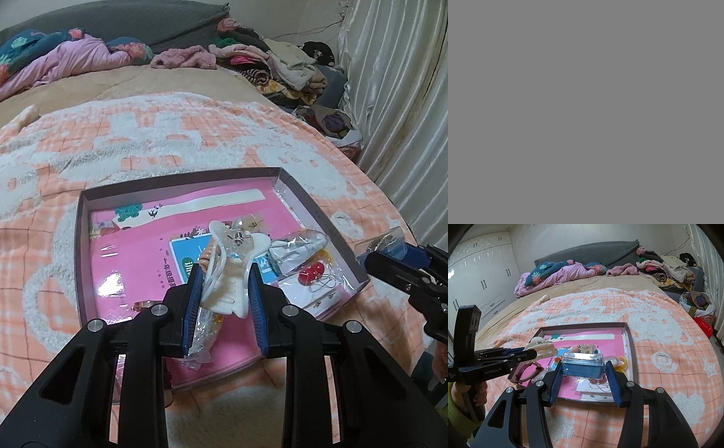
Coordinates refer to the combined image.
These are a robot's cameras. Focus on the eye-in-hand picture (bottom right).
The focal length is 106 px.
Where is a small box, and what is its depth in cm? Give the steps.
Pixel: (583, 364)
Edge pixels: (581, 377), (583, 353)
Span in pixels = √((583 - 581)² + (377 - 353)²) = 24 px
Actual span ≈ 2.4 cm
Depth = focal length · actual span / span in pixels = 106 · 2.4 / 24 = 10.6 cm
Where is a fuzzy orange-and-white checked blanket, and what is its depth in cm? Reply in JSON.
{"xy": [663, 330], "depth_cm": 28.2}
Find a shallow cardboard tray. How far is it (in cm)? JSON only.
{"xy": [629, 334], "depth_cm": 26.5}
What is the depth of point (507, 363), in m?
0.109
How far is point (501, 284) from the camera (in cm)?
167.2
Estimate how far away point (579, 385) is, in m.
0.197
